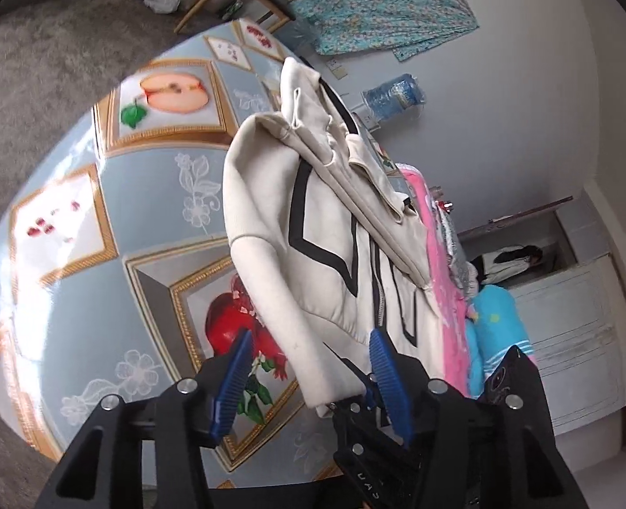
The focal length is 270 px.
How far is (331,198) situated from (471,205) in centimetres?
287.4

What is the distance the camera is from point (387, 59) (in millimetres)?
1526

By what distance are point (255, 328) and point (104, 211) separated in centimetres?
12.1

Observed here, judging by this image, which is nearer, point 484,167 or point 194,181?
point 194,181

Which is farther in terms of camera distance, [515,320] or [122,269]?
[515,320]

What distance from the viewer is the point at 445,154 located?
83.26 inches

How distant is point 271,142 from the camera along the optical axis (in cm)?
25.0

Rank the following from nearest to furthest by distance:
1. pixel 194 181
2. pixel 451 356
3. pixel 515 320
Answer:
pixel 194 181 → pixel 451 356 → pixel 515 320

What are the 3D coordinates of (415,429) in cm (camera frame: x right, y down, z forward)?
(2.9, 4.8, 6.0)

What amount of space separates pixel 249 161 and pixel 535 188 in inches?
129.79

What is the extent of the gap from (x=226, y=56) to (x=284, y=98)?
0.314 feet

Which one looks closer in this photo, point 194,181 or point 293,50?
point 194,181

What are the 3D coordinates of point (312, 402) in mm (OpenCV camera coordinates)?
(0, 71, 117)

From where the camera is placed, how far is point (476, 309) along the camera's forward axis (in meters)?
1.168

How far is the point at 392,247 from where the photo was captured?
424mm

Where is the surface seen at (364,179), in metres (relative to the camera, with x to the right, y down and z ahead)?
(0.088, -0.130, 0.451)

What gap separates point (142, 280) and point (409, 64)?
7.000 feet

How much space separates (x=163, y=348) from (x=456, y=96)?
234.5cm

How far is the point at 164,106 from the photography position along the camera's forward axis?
0.554 feet

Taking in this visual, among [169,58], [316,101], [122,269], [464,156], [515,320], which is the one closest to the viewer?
[122,269]

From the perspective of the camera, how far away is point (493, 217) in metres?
2.665

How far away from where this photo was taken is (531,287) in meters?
2.197

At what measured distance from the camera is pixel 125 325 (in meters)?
0.106
